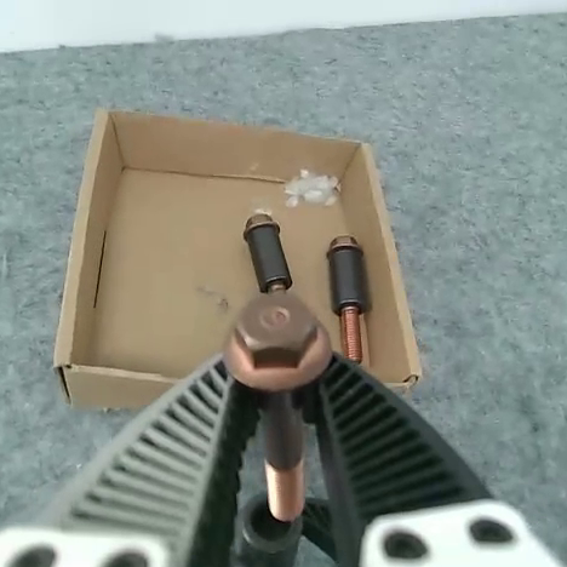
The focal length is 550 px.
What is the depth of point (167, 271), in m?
0.291
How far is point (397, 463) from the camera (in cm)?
9.0
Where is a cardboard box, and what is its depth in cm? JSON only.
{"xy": [161, 278], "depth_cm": 28.8}
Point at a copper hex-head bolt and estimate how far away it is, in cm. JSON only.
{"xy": [350, 297], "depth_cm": 28.9}
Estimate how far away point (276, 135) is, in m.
0.317
